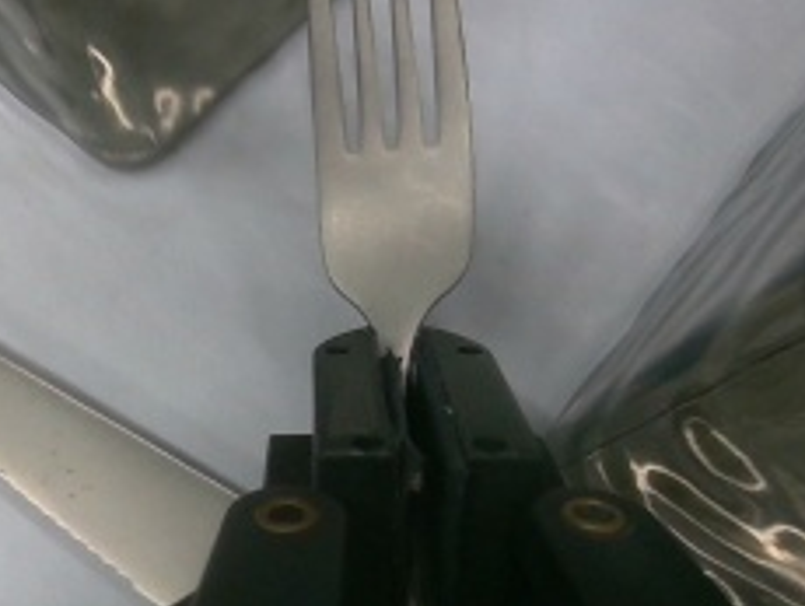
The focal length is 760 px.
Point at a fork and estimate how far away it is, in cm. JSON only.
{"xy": [390, 173], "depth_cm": 10.4}
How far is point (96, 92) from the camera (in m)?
0.121
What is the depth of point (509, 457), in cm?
7.5
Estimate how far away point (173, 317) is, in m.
0.133
